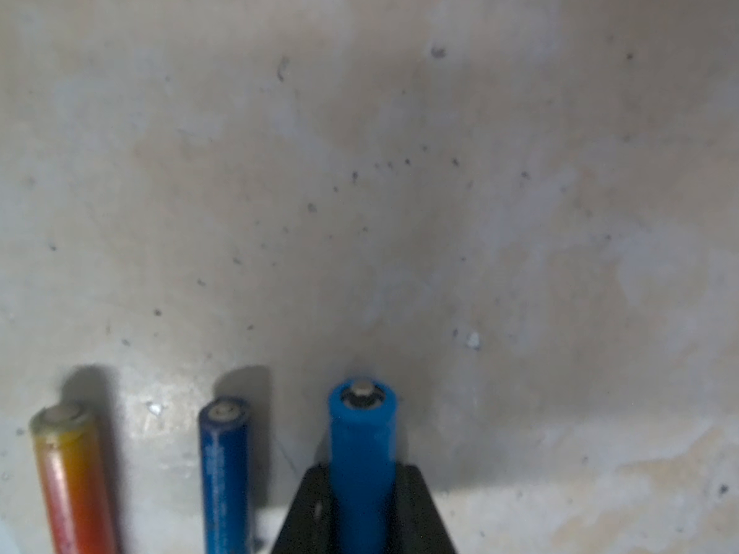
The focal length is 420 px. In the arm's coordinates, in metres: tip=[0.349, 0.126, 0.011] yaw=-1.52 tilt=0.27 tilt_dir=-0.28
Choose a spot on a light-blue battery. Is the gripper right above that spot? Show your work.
Light-blue battery: at (360, 507)
Going straight down, the gripper lands at: (344, 493)
Gap right in the picture ≈ 0.001 m
Gap up in the picture ≈ 0.009 m (as if seen from straight overhead; perspective puts the point's pixel below the landing spot)
Picture right, in the arm's axes = (cos(yaw), sin(yaw)) = (cos(-1.52), sin(-1.52)) = (0.051, -0.999)
Picture up, in the arm's axes = (-sin(yaw), cos(yaw)) = (0.999, 0.051)
Move = gap right × picture right + gap up × picture up = 0.001 × (0.051, -0.999) + 0.009 × (0.999, 0.051) = (0.009, -0.001) m
Target = tip + move = (0.349, 0.126) + (0.009, -0.001) = (0.358, 0.125) m
Length of the move = √(0.009² + (-0.001)²) = 0.009 m
Lined up (within 0.02 m)? 0.009 < 0.02, so yes
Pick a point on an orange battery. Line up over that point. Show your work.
Orange battery: at (75, 507)
Going straight down, the gripper lands at: (344, 493)
Gap right in the picture ≈ -0.053 m
Gap up in the picture ≈ 0.008 m (as if seen from straight overhead; perspective puts the point's pixel below the landing spot)
Picture right, in the arm's axes = (cos(yaw), sin(yaw)) = (cos(-1.52), sin(-1.52)) = (0.051, -0.999)
Picture up, in the arm's axes = (-sin(yaw), cos(yaw)) = (0.999, 0.051)
Move = gap right × picture right + gap up × picture up = -0.053 × (0.051, -0.999) + 0.008 × (0.999, 0.051) = (0.005, 0.053) m
Target = tip + move = (0.349, 0.126) + (0.005, 0.053) = (0.354, 0.179) m
Length of the move = √(0.005² + 0.053²) = 0.053 m
Lined up to begin with (within 0.02 m)? 0.053 ≥ 0.02, so no
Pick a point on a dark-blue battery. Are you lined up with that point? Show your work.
Dark-blue battery: at (223, 501)
Going straight down, the gripper lands at: (344, 493)
Gap right in the picture ≈ -0.026 m
Gap up in the picture ≈ 0.007 m
Picture right, in the arm's axes = (cos(yaw), sin(yaw)) = (cos(-1.52), sin(-1.52)) = (0.051, -0.999)
Picture up, in the arm's axes = (-sin(yaw), cos(yaw)) = (0.999, 0.051)
Move = gap right × picture right + gap up × picture up = -0.026 × (0.051, -0.999) + 0.007 × (0.999, 0.051) = (0.006, 0.026) m
Target = tip + move = (0.349, 0.126) + (0.006, 0.026) = (0.355, 0.152) m
Length of the move = √(0.006² + 0.026²) = 0.027 m
Lined up (within 0.02 m)? 0.027 ≥ 0.02, so no
